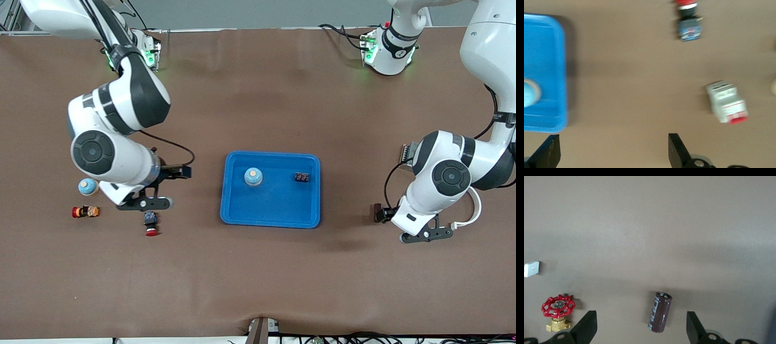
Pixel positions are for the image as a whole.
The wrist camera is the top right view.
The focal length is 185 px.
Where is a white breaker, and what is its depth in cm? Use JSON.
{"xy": [726, 104], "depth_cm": 35.7}
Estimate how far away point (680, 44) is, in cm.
38.2
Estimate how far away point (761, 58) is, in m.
0.390
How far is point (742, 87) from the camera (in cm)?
41.4
